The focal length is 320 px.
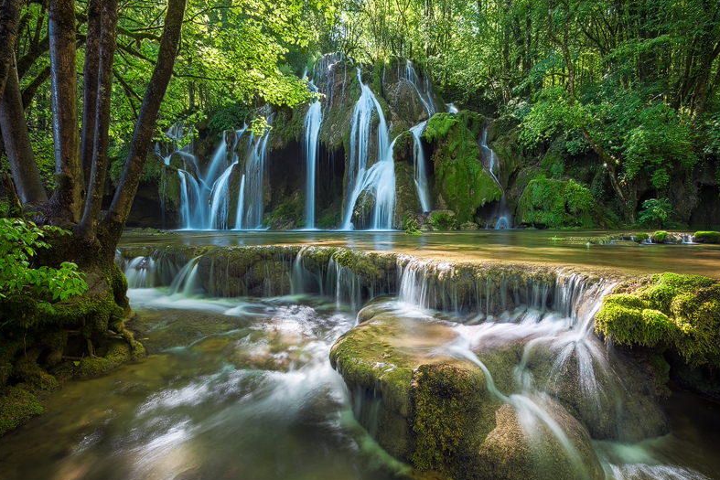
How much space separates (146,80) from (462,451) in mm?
9178

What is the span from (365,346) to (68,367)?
3363mm

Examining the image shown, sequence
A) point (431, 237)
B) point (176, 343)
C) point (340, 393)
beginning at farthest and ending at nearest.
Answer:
point (431, 237)
point (176, 343)
point (340, 393)

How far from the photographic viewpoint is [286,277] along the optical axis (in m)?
7.11

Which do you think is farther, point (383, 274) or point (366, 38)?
point (366, 38)

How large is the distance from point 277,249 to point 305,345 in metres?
3.02

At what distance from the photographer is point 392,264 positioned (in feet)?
18.4

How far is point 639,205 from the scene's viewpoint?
13.0 meters

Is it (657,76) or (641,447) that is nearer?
(641,447)

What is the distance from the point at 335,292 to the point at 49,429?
172 inches

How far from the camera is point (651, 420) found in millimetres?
2765

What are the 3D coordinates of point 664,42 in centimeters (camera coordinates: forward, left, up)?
(1206, -1164, 754)

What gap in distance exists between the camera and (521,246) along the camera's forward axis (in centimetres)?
688

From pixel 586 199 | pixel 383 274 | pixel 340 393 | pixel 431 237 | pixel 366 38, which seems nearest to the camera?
pixel 340 393

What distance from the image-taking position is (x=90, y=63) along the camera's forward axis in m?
3.69

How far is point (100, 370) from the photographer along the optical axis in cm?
372

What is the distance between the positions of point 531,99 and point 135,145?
19.4 m

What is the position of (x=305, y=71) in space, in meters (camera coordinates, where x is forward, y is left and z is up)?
(23.36, 4.03, 12.35)

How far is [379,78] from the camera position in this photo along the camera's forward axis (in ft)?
68.8

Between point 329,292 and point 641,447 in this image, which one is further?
point 329,292

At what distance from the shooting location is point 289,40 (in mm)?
6412

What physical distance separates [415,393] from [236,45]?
655 cm

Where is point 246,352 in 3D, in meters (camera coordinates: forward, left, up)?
(4.52, 1.61, -1.60)
